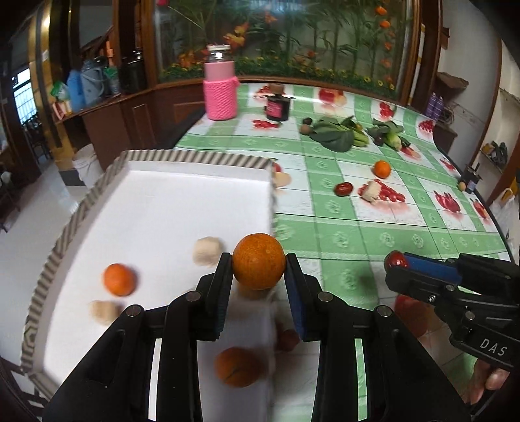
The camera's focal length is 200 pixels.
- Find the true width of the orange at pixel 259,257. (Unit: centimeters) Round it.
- Roughly 3 cm.
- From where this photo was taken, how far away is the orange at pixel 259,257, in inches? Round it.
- Somewhere near 4 in.
